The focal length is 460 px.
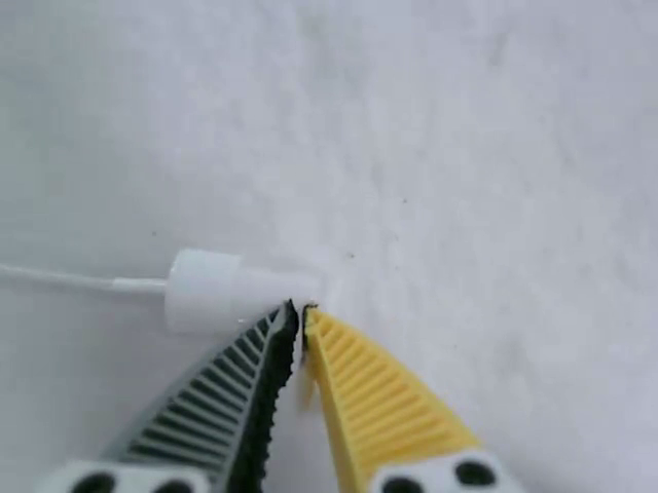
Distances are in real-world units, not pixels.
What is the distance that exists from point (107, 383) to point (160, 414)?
8.4cm

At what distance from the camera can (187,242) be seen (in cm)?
14.2

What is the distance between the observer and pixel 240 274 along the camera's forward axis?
14.0cm

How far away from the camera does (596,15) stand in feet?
0.36

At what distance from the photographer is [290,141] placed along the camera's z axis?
0.424ft

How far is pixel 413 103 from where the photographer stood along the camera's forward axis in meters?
0.12

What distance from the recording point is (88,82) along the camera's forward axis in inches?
5.14

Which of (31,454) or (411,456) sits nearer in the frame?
(411,456)

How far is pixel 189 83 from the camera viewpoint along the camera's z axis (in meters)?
0.13

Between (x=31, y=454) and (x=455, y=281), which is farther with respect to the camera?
(x=31, y=454)

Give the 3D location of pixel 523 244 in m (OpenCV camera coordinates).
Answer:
(0.054, -0.001, 0.130)

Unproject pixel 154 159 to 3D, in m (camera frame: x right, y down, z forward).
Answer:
(-0.051, -0.026, 0.135)

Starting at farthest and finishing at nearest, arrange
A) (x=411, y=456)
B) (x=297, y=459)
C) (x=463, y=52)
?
(x=297, y=459)
(x=463, y=52)
(x=411, y=456)

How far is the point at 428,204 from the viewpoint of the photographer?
130 mm

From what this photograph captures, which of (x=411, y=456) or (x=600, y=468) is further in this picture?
(x=600, y=468)

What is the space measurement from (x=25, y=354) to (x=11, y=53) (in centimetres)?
9.8

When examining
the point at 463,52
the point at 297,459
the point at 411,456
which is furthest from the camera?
the point at 297,459

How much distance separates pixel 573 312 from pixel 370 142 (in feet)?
0.25

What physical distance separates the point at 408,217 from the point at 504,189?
2.6cm

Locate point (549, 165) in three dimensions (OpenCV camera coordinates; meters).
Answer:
(0.058, -0.022, 0.123)

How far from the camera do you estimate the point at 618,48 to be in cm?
11.3

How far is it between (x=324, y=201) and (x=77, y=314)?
0.09m
